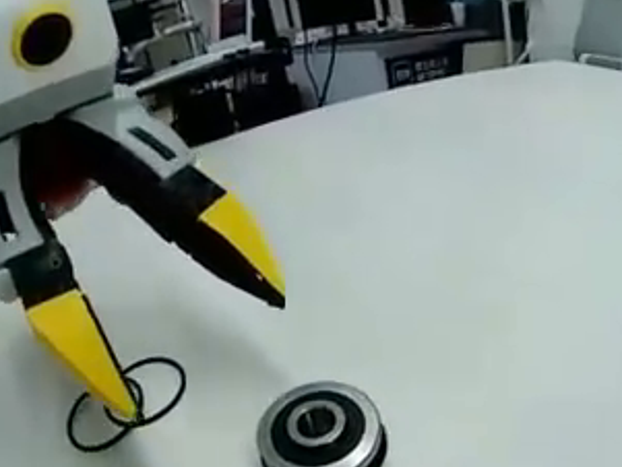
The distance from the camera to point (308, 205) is 0.334 m.
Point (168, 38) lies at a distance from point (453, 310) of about 4.257 m.
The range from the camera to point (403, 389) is 0.160 m.
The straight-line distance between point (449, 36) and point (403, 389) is 2.206 m.
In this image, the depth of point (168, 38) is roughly 3.727 m.
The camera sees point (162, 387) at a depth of 0.184 m.
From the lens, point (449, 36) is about 1.977 m away.
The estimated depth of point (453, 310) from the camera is 0.195 m.
